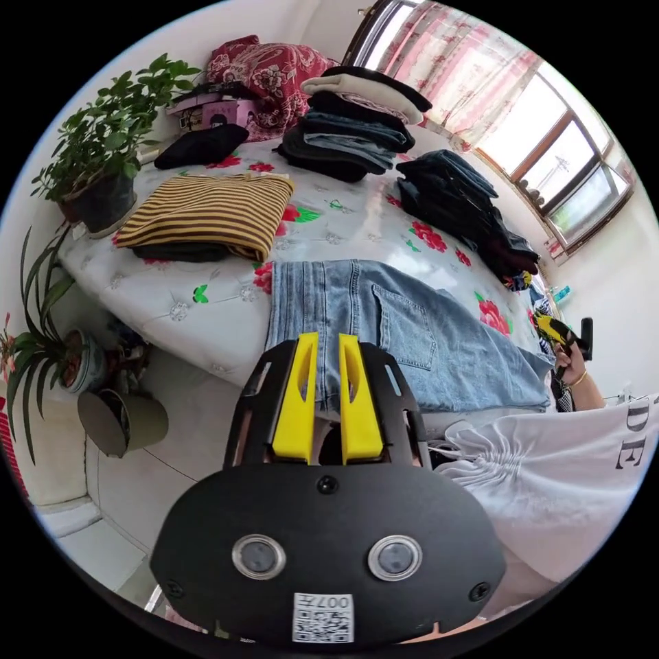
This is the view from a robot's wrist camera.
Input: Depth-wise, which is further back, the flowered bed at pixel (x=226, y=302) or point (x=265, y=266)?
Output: point (x=265, y=266)
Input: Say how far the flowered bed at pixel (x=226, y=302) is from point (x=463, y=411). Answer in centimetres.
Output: 59
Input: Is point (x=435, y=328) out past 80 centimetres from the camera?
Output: no
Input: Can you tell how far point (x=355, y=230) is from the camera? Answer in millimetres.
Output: 540
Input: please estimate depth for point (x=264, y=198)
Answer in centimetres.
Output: 40
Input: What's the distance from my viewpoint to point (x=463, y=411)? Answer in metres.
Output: 0.40
